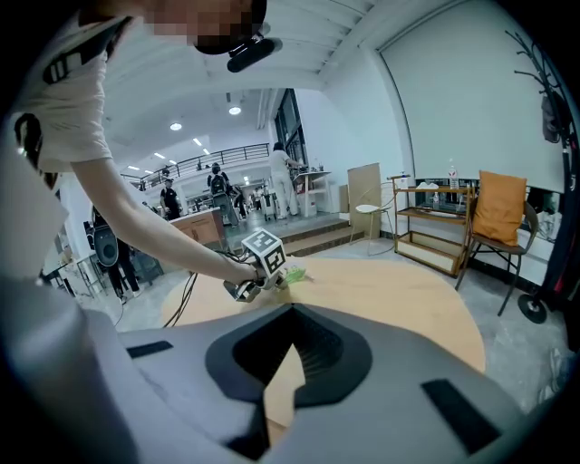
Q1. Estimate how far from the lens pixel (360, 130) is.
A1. Roughly 1.52 metres.

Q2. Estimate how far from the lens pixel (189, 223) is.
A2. Roughly 1.44 metres.

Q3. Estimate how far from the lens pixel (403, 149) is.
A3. Roughly 1.11 metres.

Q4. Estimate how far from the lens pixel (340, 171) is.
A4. Roughly 2.22 metres.

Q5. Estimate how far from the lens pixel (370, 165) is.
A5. Roughly 1.58 metres.

